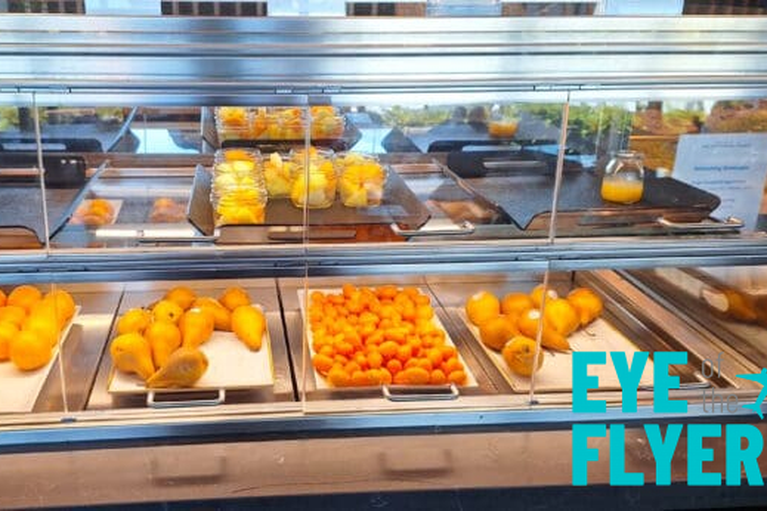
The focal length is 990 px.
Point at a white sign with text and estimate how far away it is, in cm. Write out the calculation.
Location: (727, 170)
Endpoints: (680, 141), (763, 191)
Apparent size = √((763 − 680)² + (191 − 141)²) = 97 px
Real size ≈ 17.8 cm
Depth = focal length × real size ÷ apparent size = 990 × 17.8 ÷ 97 = 181.7 cm
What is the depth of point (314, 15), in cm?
164.8
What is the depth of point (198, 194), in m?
1.80
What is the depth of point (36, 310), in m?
1.97
